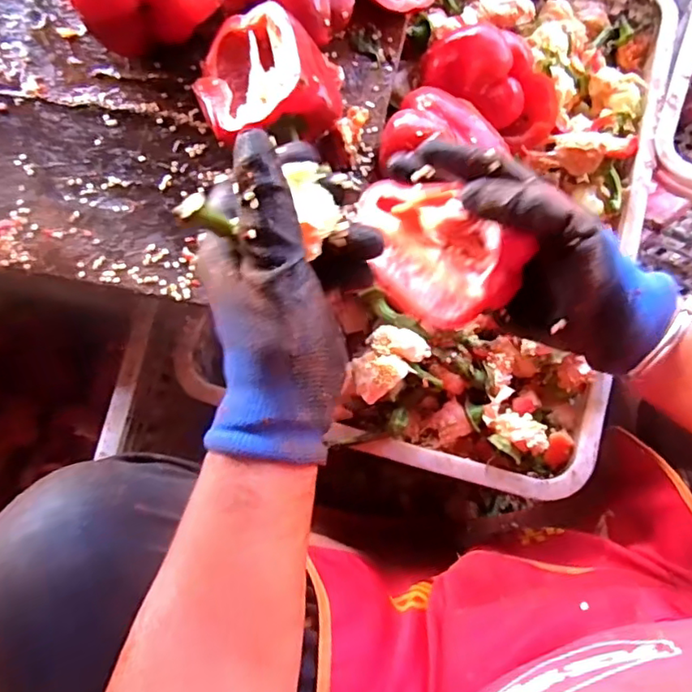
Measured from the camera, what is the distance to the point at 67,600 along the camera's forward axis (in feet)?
0.998

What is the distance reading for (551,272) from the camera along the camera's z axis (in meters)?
0.320

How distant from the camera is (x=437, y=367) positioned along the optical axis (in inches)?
18.35

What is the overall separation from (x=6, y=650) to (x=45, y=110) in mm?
386

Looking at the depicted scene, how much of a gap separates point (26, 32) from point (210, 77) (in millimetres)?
195

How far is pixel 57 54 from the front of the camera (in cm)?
48.7

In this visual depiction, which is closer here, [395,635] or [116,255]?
[395,635]

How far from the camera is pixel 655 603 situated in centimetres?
32.5

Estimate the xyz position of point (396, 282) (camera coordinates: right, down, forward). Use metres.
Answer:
(0.031, -0.039, 0.348)

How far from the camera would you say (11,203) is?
465 mm

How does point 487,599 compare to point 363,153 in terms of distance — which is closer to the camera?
point 487,599

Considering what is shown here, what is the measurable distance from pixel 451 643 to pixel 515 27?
0.478 metres

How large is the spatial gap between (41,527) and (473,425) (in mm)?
296

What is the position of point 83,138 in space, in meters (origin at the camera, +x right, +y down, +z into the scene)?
(-0.207, -0.166, 0.468)

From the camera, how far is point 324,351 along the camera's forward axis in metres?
0.299

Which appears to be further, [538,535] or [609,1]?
[609,1]

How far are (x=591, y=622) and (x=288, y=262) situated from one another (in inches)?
10.37

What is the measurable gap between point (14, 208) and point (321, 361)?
1.043 feet

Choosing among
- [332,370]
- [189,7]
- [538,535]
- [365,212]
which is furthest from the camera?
[538,535]

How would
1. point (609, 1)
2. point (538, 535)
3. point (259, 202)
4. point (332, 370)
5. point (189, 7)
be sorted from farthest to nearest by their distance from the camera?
point (609, 1) → point (538, 535) → point (189, 7) → point (332, 370) → point (259, 202)

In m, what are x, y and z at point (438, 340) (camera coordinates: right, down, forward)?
(0.076, -0.006, 0.465)

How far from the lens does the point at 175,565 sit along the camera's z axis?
0.925 ft

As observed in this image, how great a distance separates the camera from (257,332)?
0.277 meters
